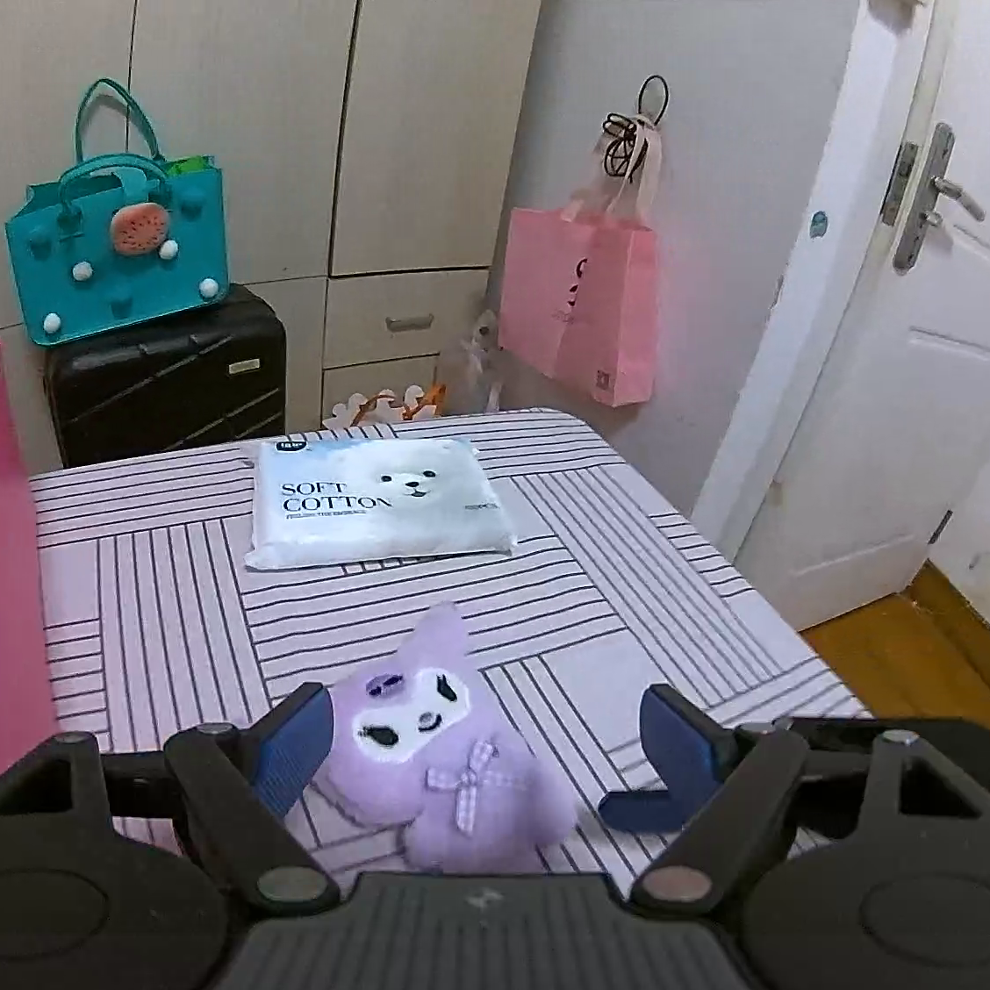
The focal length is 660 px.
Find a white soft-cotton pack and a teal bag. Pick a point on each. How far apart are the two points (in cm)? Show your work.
White soft-cotton pack: at (332, 501), depth ≈ 33.8 cm
Teal bag: at (118, 243), depth ≈ 67.6 cm
Difference across the image ≈ 51.7 cm
Depth difference = 67.6 - 33.8 = 33.8 cm
Distance = √(difference across the image² + depth difference²) = √(51.7² + 33.8²) = 61.8 cm
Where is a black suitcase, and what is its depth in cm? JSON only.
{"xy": [196, 378], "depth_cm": 83.6}
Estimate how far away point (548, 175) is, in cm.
106.4
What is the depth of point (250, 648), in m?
0.283
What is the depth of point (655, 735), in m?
0.135
